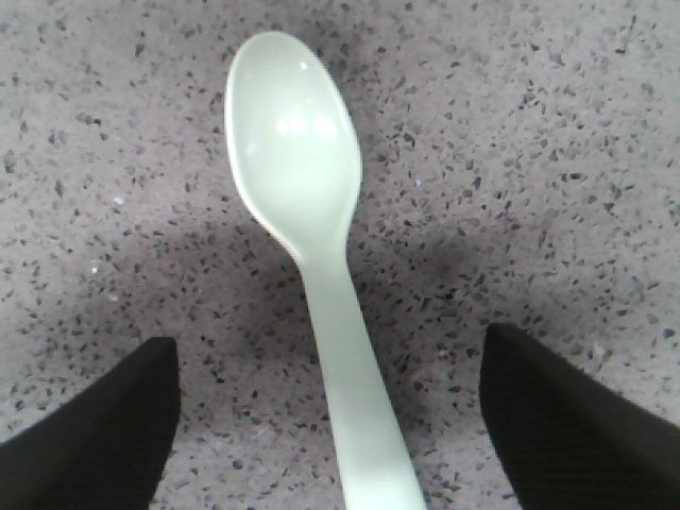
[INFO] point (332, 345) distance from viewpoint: 0.139 meters.
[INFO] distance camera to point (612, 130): 0.149 meters.
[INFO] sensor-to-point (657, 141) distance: 0.150 meters.
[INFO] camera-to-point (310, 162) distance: 0.136 meters.
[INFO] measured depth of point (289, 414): 0.150 meters.
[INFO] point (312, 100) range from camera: 0.134 meters.
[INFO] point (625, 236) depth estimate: 0.151 meters.
